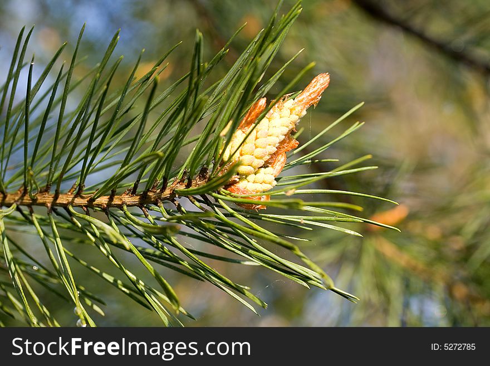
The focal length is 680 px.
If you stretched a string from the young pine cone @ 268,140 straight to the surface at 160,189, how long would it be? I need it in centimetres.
2.9 cm.
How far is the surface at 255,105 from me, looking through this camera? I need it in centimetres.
15.7 cm.
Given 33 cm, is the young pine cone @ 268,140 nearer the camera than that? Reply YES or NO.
YES.
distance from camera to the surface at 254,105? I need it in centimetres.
15.7 cm.
